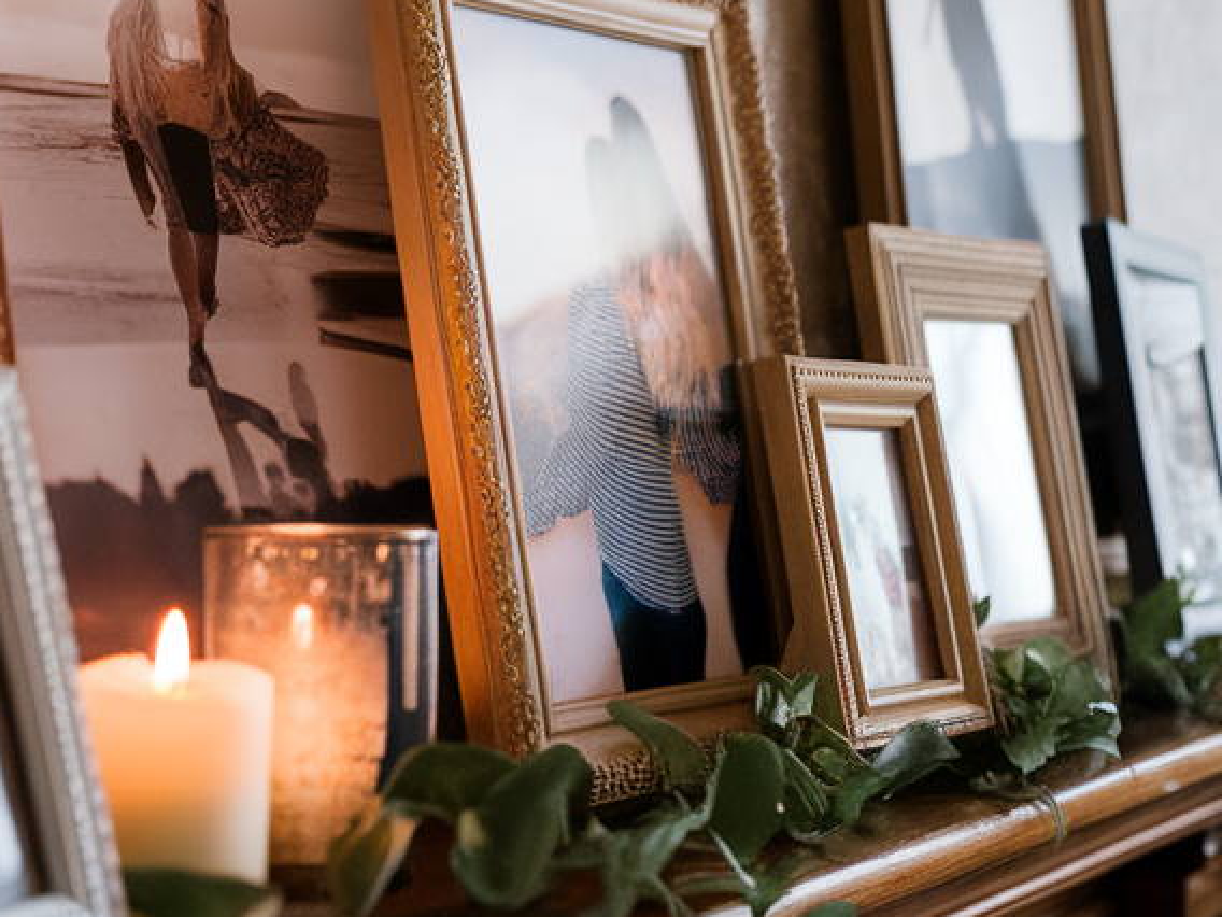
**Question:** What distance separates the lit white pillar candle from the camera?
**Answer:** 73.7 centimetres.

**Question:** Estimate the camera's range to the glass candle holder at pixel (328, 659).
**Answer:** 81.5 centimetres.

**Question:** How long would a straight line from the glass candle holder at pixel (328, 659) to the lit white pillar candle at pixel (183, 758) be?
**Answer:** 9.2 centimetres.

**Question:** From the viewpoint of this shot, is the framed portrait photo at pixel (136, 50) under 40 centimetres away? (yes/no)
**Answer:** No.

